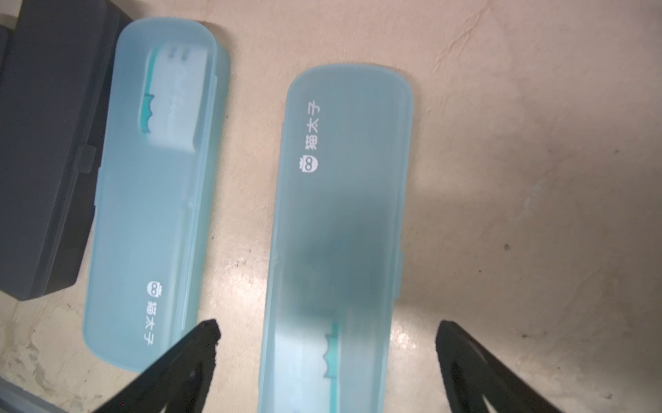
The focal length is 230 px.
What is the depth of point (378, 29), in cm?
14.9
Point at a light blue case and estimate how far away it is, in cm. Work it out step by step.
Pixel: (336, 257)
Opposite edges: (273, 235), (399, 247)
Size in pixels = √((399 - 273)² + (247 - 235)²) = 127 px
Physical size ≈ 7.4 cm
Distance from the camera = focal length × physical size / size in pixels = 230 × 7.4 / 127 = 13.4 cm
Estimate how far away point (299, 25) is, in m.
0.156
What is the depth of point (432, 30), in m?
0.144
